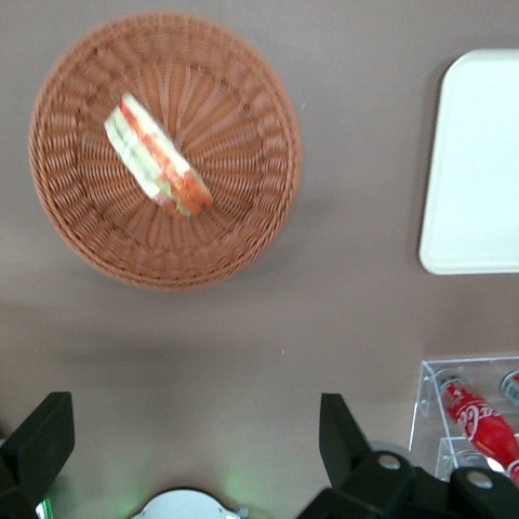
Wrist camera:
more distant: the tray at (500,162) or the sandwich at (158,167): tray
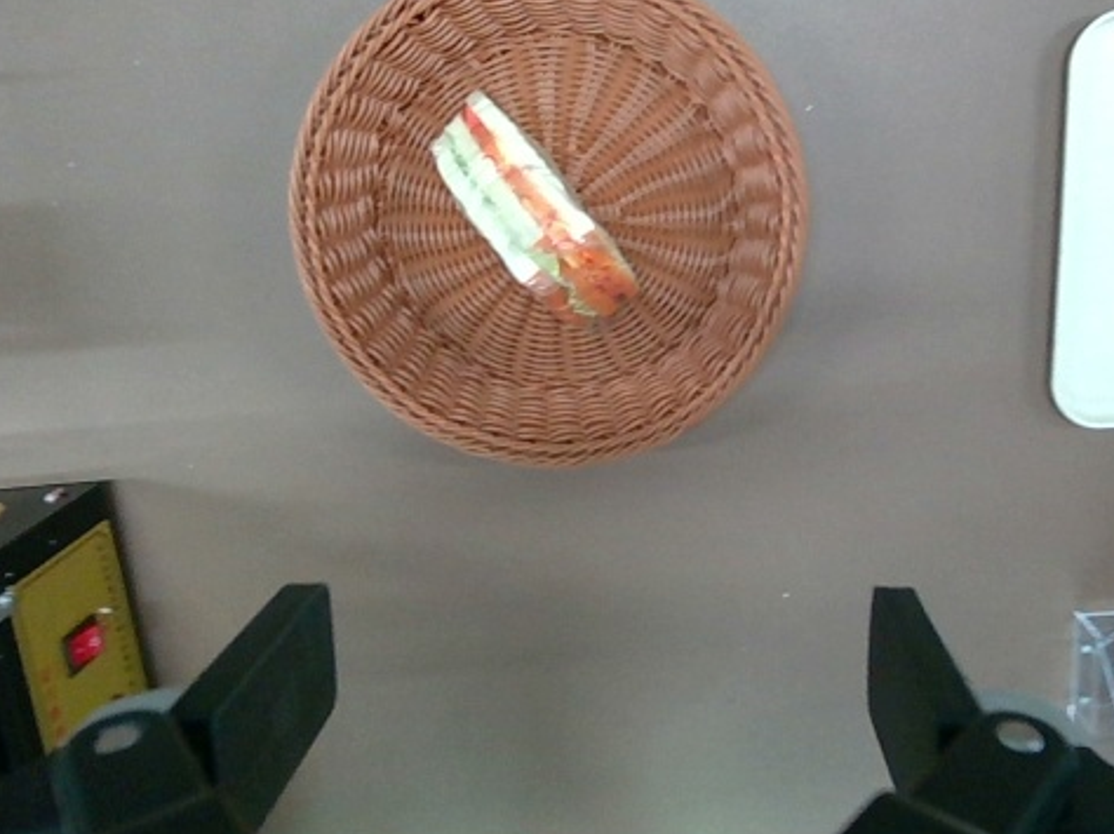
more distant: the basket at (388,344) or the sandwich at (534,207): basket
